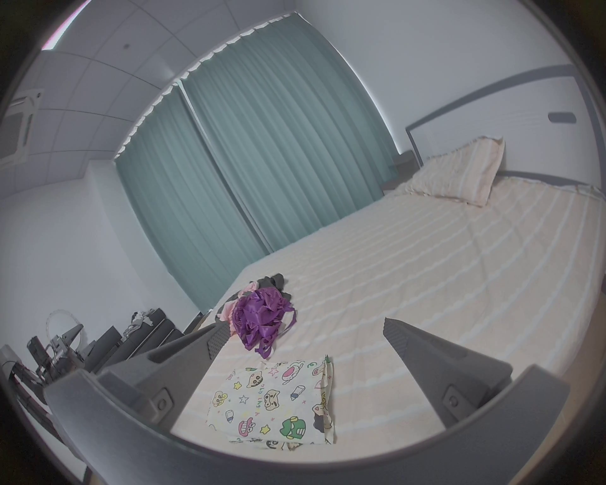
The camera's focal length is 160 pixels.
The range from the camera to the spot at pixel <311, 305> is fifty-six centimetres.
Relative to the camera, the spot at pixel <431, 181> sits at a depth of seventy-six centimetres.
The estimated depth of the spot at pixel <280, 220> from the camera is one hundred seventy centimetres.
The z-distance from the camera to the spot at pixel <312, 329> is forty-five centimetres.
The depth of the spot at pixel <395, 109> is one hundred seven centimetres.
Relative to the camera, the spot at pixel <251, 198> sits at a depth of one hundred sixty-three centimetres.
